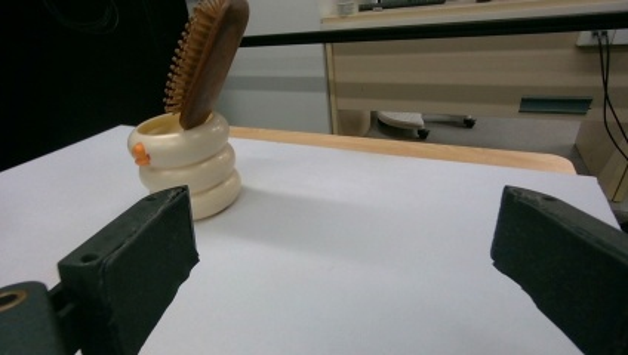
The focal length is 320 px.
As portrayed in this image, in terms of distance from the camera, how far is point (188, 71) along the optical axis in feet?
0.924

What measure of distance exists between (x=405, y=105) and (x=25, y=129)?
1.539 meters

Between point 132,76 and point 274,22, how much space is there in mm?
720

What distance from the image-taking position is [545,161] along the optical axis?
1.381 ft

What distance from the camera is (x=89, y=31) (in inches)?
53.13

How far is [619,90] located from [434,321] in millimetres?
1344

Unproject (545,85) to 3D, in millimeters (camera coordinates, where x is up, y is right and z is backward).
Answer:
(340, 855, -1174)

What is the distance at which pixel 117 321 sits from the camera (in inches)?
2.46

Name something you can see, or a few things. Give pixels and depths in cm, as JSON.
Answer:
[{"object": "cup", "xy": [187, 173], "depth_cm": 31.7}]

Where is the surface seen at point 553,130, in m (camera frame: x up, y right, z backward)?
(0.263, 1.356, -1.805)

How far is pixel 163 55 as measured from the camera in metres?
1.483

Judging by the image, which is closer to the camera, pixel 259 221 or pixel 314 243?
pixel 314 243

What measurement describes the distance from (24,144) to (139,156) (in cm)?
133.4

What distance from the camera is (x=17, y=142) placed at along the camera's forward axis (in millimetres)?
1209

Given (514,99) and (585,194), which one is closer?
(585,194)

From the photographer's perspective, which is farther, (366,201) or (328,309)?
(366,201)

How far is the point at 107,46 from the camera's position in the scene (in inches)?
55.58

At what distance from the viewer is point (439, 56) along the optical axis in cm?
128.1
